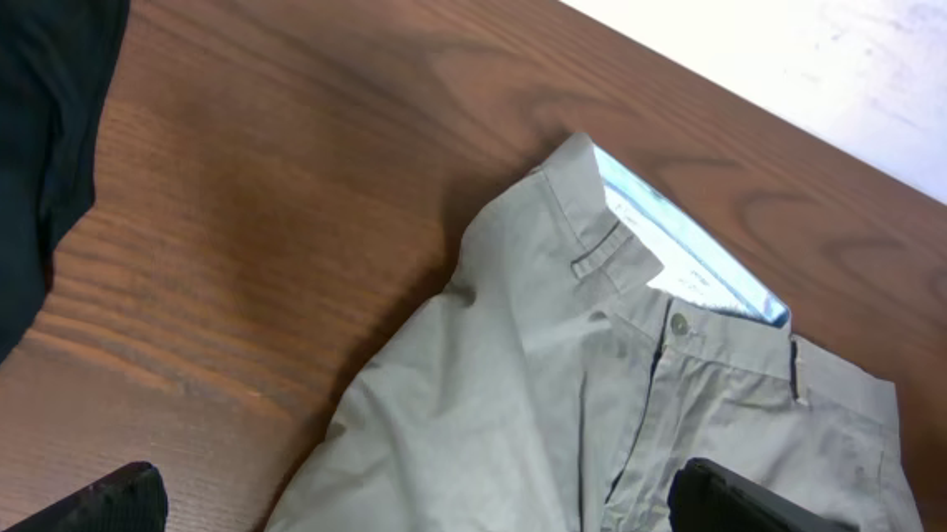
- Would you say the button at 679,325 is to the left of my fingertips?
- No
- Is the waistband at 732,340 close enough for the gripper's fingertips, given they can travel 18cm at most?
- No
- Can you tell me whether moving the gripper 10cm forward would bring its fingertips beyond the button at 679,325?
- No
